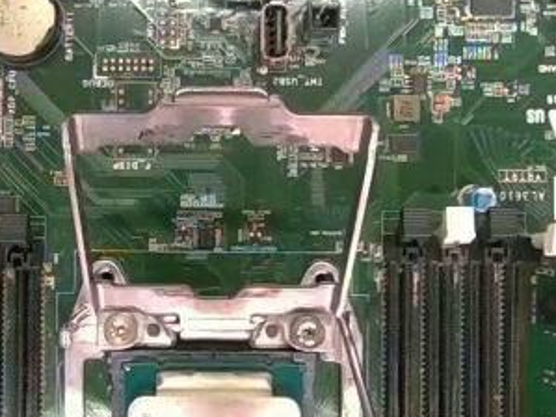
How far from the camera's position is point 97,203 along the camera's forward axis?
0.186m

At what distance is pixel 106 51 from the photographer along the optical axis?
0.187 metres

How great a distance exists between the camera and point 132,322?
7.15 inches

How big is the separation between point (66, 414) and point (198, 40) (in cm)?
10.1

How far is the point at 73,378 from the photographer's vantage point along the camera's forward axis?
0.183 meters

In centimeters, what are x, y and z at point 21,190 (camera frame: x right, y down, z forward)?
(-6.6, -0.5, 18.4)

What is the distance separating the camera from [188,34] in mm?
189

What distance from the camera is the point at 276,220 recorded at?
19.1 cm

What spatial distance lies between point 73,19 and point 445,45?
0.097 m

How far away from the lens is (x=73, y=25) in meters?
0.186

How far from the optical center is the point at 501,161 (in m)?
0.198

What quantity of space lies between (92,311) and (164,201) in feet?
0.109

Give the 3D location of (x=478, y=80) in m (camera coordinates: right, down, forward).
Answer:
(0.051, -0.033, 0.198)

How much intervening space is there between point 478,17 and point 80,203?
0.372 ft
